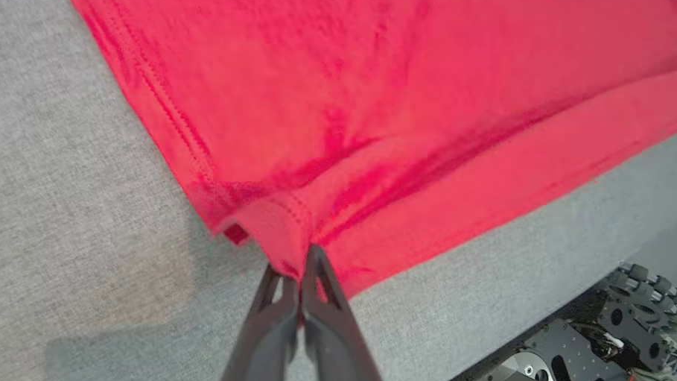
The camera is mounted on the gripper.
Find the depth of the surface at (103, 63). Roughly is fine. Use a full sentence.
=> The z-distance from the camera to the surface at (103, 63) is 154 millimetres.
Tell me the distance from the viewpoint to the surface at (477, 343). Roughly is fine. Use a full sentence.
=> Relative to the camera, the surface at (477, 343) sits at a depth of 231 millimetres.
Depth reading at the surface at (106, 150)? Roughly is fine. Use a full sentence.
=> Judging by eye, the surface at (106, 150) is 152 millimetres from the camera.
How much distance separates the camera from the surface at (650, 329)? Roughly is fine. Use a full sentence.
=> The depth of the surface at (650, 329) is 549 millimetres.
Does the surface at (60, 331) lie beyond 200 millimetres of the camera? Answer yes or no.
=> no
